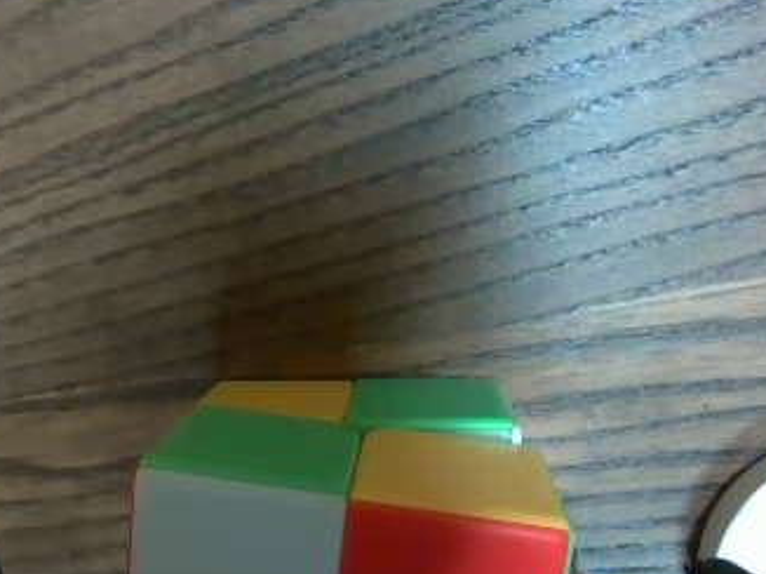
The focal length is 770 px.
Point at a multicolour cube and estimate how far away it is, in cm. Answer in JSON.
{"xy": [351, 546], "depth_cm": 8.8}
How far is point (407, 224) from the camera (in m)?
0.13
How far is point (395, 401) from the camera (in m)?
0.12
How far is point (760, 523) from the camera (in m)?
0.12
